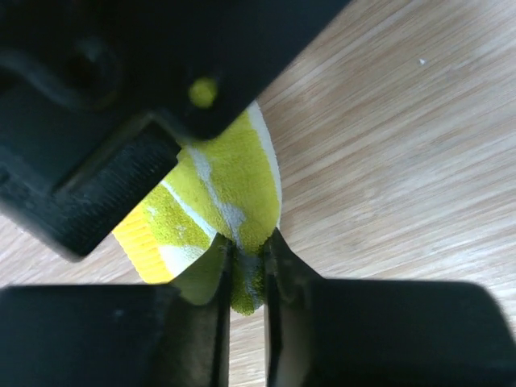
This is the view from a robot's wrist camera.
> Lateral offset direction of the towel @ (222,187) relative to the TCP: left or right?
Left
